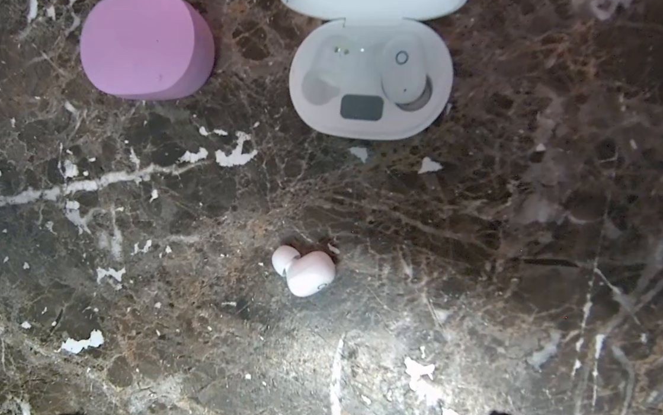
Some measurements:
Distance (pixel column 567, row 2, the tiny white plastic earbud at column 304, row 271): 13cm
depth to pixel column 214, row 225: 19cm
closer one (the open white pill-shaped case at column 371, row 128, pixel column 128, row 287): The open white pill-shaped case at column 371, row 128
viewer distance to the tiny white plastic earbud at column 304, row 271: 17cm
real distance the open white pill-shaped case at column 371, row 128 to pixel column 385, row 71: 2cm
depth to pixel column 385, row 71: 15cm
estimated depth of pixel column 567, row 2: 15cm
z offset pixel column 93, row 163 from pixel column 324, row 129: 4cm
